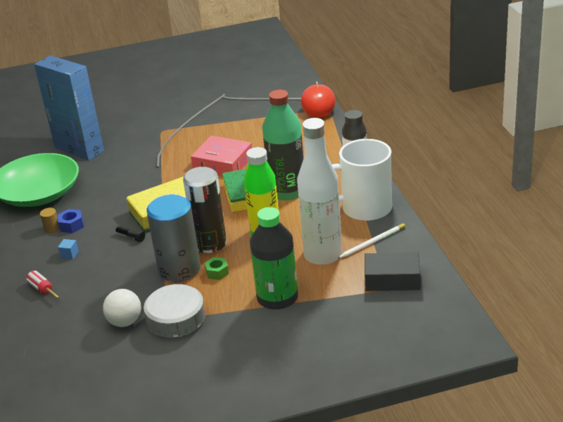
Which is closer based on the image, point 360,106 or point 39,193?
point 39,193

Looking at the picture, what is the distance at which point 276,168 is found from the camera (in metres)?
1.637

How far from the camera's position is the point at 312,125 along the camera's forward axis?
1.406 m

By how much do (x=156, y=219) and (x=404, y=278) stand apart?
0.370 m

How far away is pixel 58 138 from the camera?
185.5 cm

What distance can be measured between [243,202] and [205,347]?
1.097ft

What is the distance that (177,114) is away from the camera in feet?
6.399

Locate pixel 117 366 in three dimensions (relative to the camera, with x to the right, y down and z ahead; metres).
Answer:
(-0.227, 0.214, 1.369)

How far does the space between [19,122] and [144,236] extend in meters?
0.522

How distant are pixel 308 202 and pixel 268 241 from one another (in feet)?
0.364

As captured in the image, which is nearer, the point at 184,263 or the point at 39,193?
the point at 184,263

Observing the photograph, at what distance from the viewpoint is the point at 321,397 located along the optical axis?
128.8 cm

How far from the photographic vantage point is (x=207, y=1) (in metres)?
2.912

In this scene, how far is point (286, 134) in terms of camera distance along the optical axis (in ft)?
5.243

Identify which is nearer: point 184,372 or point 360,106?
point 184,372

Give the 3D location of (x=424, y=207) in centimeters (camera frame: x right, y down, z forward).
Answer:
(44.8, -1.0, 312.3)

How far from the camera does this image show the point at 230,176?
1.696 metres
